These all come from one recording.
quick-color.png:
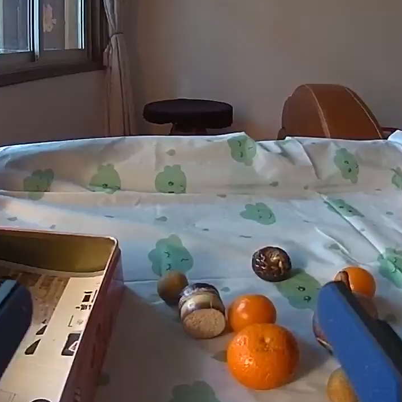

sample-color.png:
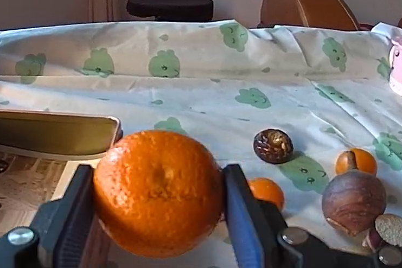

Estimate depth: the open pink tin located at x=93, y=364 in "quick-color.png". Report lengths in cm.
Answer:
19.1
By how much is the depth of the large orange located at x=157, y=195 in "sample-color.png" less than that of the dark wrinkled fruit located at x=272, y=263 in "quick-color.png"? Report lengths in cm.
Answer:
20.2
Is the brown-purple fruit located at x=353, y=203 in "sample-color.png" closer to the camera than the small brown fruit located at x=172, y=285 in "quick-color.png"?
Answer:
yes
